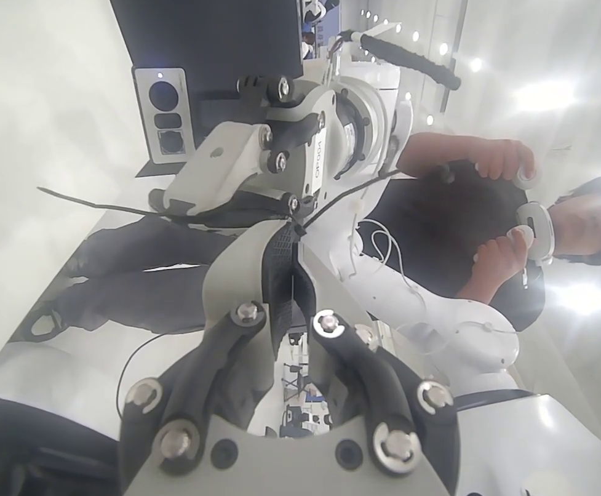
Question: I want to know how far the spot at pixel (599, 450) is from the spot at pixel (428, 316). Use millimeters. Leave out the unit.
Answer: 250

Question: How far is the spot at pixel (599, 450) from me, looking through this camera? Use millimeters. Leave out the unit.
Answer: 314

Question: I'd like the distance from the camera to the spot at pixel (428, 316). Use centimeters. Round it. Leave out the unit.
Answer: 47

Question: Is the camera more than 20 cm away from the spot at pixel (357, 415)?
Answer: Nope

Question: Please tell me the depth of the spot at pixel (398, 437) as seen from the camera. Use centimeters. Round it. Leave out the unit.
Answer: 6

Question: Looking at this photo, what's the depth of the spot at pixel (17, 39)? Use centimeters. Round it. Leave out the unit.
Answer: 24

